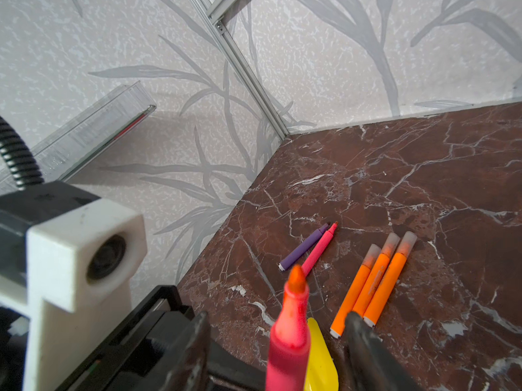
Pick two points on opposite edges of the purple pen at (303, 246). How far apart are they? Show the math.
Physical span ≈ 11.9 cm
Edge pixels: (280, 269), (328, 223)
Span in the image = √((328 − 280)² + (269 − 223)²) = 66 px
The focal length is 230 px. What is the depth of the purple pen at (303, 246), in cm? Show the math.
Distance from the camera = focal length × physical span / span in the image = 230 × 11.9 / 66 = 41.5 cm
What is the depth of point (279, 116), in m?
0.800
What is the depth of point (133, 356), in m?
0.115
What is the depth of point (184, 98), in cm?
62.7
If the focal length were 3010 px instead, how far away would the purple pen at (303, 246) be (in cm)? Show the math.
Distance from the camera = focal length × physical span / span in the image = 3010 × 11.9 / 66 = 542.7 cm
